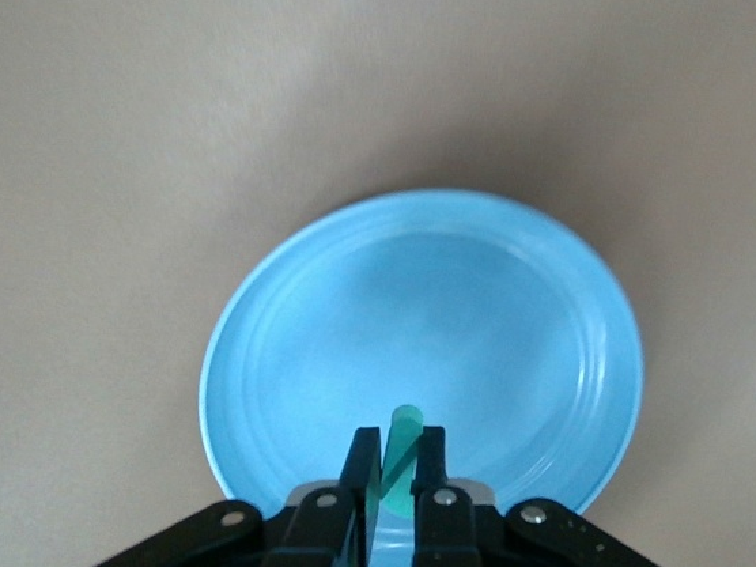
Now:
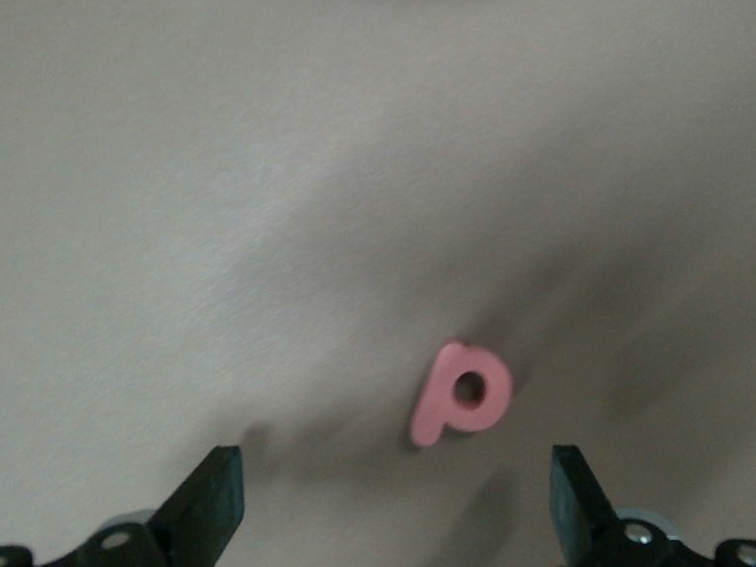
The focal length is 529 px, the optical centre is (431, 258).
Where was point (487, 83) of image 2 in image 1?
out of view
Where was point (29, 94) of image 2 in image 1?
out of view
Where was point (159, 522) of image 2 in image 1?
on the gripper
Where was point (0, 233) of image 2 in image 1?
out of view
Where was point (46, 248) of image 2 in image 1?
out of view
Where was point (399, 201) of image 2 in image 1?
out of view
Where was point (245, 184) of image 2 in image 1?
out of view
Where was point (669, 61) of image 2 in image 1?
out of view
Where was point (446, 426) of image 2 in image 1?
out of view
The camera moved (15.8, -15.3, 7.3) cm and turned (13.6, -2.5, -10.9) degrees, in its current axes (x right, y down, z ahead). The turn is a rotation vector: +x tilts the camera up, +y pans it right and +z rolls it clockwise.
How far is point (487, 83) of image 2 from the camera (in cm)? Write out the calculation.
In image 1: out of view, so can't triangulate
Depth ≈ 16.3 cm
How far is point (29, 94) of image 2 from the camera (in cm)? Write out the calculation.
In image 1: out of view, so can't triangulate
Depth ≈ 15.6 cm
